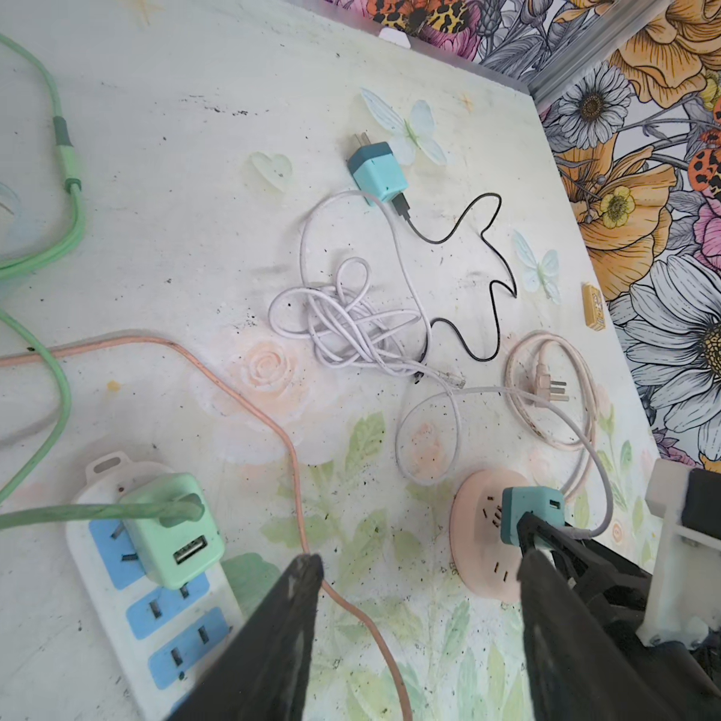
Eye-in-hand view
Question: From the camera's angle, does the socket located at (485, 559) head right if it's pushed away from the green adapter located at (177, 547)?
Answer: yes

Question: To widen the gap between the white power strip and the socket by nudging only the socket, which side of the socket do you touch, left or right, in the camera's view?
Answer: left

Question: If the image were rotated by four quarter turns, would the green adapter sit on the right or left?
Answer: left

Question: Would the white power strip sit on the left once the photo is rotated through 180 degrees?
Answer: no

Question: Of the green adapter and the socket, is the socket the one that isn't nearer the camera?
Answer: yes

